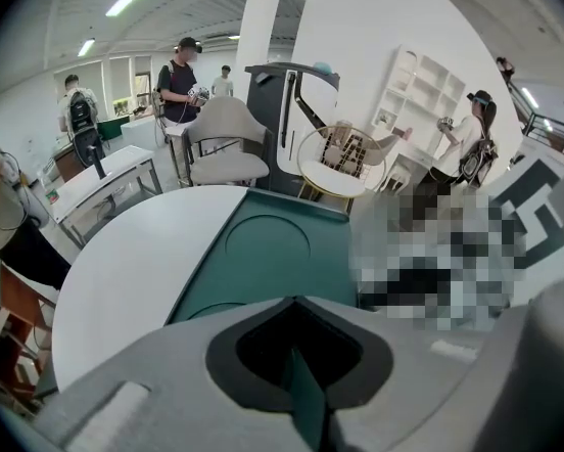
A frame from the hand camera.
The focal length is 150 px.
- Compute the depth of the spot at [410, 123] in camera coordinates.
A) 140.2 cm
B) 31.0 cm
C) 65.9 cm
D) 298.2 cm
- A
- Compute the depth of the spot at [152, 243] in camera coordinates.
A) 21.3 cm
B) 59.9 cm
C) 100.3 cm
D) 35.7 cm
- A
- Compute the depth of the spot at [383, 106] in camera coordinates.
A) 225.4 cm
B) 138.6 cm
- B
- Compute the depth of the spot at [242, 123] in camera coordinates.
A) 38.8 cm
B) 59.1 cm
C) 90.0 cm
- C
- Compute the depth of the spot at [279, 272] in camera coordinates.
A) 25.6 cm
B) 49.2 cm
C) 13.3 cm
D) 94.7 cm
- C
